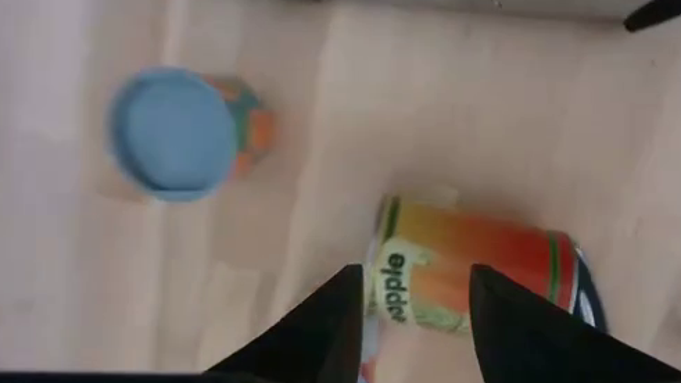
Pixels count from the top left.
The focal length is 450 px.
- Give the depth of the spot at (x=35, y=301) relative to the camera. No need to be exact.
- 0.31 m
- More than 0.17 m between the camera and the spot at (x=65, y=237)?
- yes
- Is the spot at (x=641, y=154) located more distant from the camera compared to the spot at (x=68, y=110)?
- no
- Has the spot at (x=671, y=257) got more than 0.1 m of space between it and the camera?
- yes
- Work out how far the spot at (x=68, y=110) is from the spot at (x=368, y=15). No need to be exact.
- 0.19 m
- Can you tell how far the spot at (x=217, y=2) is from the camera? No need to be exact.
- 0.26 m
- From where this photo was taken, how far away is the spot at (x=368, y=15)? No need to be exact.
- 0.25 m
